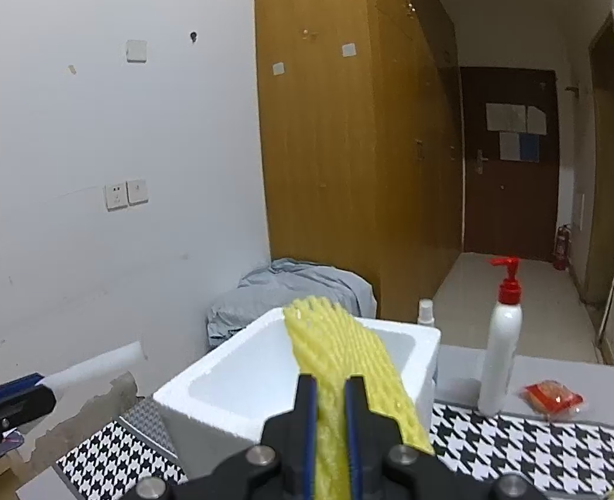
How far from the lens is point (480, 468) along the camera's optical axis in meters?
0.298

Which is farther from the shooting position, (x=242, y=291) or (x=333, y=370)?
(x=242, y=291)

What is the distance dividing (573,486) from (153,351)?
1.343 metres

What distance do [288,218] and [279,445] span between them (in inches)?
66.01

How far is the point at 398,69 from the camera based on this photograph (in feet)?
5.313

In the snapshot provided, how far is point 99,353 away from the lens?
1050 millimetres

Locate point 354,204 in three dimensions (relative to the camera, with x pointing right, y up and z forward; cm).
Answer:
(20.3, 19.6, 153.9)

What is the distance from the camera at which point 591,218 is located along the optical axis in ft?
7.031

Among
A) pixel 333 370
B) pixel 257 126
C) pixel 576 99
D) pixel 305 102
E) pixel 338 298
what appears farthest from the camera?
pixel 576 99

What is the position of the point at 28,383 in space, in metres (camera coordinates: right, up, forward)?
(-0.182, -0.077, 0.167)

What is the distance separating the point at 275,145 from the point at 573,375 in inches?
60.46

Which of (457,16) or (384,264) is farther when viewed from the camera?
(457,16)

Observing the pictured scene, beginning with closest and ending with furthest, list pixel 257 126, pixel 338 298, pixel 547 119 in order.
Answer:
pixel 338 298 → pixel 257 126 → pixel 547 119

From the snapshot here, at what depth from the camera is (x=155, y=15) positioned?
108.5 cm

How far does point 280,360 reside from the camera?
13.77 inches

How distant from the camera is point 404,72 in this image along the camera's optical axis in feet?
5.557

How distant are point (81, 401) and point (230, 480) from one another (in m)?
1.267

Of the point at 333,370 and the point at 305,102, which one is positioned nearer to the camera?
the point at 333,370

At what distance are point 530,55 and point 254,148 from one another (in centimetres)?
316.2

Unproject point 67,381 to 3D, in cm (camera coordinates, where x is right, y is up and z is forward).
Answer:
(-14.8, -7.4, 17.2)

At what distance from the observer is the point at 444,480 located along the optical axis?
2.45 inches

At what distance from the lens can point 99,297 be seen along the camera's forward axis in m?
1.053

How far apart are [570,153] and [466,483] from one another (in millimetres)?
3964
